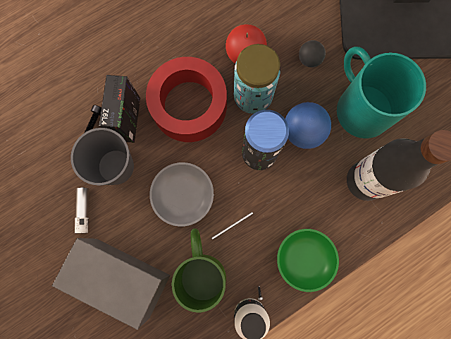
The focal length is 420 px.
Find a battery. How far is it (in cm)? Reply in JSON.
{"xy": [82, 210], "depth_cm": 60.8}
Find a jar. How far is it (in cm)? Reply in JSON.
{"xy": [256, 78], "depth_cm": 53.2}
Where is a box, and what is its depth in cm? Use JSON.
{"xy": [111, 281], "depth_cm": 52.8}
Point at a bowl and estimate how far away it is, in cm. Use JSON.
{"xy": [308, 260], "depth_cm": 60.7}
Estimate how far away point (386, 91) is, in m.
0.636
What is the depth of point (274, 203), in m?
0.625
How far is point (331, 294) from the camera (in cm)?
122.8
